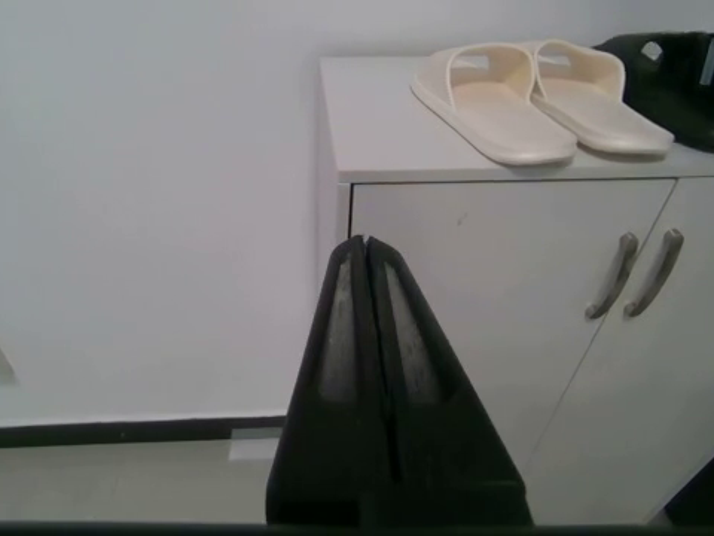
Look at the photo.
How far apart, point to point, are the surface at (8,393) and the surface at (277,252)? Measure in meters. About 0.579 m, straight-line.
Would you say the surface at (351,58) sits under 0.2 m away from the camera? No.
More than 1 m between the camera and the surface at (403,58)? No.
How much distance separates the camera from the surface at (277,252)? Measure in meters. Estimated at 0.707 m.
